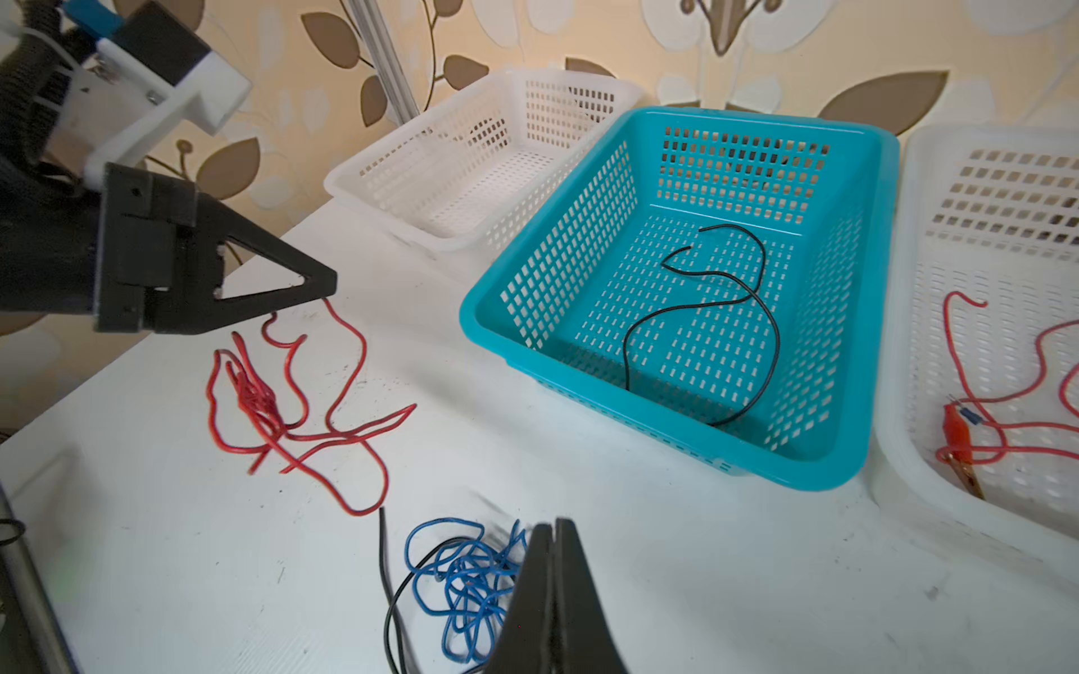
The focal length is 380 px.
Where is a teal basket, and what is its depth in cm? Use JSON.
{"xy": [680, 172], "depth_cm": 45.3}
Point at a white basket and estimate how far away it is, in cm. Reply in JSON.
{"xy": [462, 174], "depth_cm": 62.6}
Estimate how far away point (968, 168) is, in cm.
34.0
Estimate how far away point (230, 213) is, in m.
0.20
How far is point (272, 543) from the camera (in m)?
0.31
